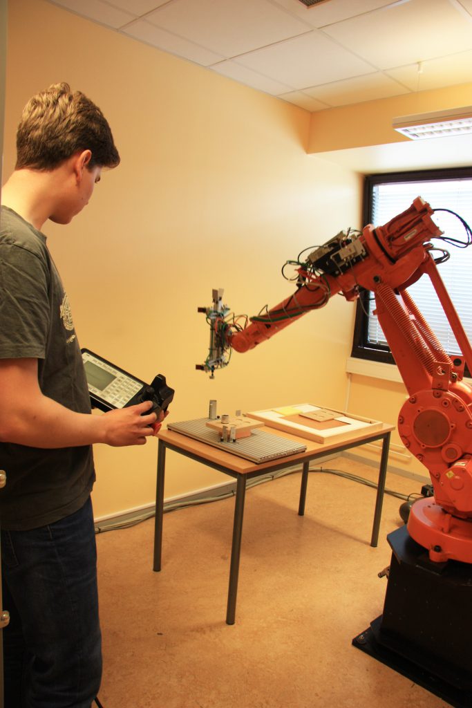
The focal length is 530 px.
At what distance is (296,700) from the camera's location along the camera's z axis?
75.4 inches

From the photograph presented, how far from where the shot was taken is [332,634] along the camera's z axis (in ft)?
7.57

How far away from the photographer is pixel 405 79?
10.5 feet

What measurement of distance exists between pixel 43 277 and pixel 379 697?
6.28 feet

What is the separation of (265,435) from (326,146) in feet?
7.59

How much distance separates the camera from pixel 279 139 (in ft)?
12.1

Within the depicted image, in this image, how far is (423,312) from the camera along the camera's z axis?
4.32 meters

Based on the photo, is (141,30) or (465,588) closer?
(465,588)

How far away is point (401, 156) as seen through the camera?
12.6 ft

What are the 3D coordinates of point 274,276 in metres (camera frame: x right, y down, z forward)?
(0.28, -0.56, 3.85)

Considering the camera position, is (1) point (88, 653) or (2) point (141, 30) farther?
(2) point (141, 30)

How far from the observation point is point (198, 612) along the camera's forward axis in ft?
7.83

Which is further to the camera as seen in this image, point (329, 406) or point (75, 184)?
point (329, 406)

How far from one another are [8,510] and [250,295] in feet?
8.94

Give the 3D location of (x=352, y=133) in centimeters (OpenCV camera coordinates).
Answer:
(81, -153, 370)

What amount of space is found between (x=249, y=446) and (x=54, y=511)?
131 cm

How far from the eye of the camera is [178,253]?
3.20 meters

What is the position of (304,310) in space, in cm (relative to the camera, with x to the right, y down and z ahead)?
(27, -18, 213)

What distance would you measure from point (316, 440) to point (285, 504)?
1.17 meters

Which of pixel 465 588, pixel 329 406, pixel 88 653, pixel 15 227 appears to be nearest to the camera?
pixel 15 227

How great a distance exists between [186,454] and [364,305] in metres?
2.77

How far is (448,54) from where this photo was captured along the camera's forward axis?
9.21 ft

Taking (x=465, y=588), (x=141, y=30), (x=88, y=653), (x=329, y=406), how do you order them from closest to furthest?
(x=88, y=653)
(x=465, y=588)
(x=141, y=30)
(x=329, y=406)
